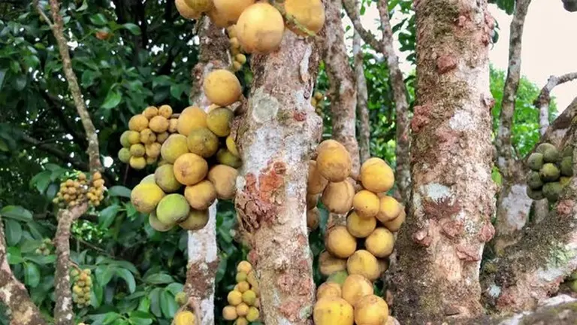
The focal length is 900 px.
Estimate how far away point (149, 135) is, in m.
1.274
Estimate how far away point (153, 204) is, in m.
1.019
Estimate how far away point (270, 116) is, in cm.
87.3
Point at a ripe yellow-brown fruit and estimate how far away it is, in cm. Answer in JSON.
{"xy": [260, 28], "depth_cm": 83.3}
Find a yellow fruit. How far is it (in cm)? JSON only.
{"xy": [333, 161], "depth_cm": 94.7}
